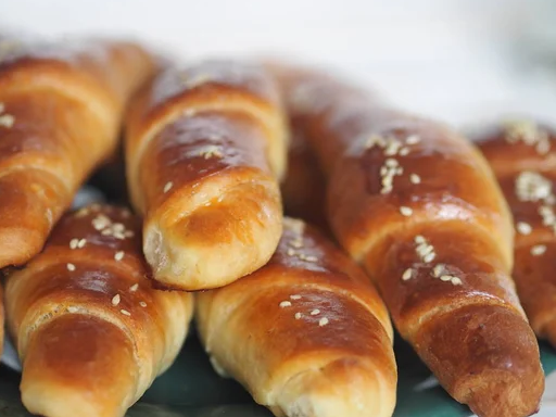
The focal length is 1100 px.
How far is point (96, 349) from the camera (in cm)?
25.6
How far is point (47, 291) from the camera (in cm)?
27.2
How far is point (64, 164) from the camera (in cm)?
30.6
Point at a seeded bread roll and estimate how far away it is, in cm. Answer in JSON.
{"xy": [427, 240], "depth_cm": 29.3}
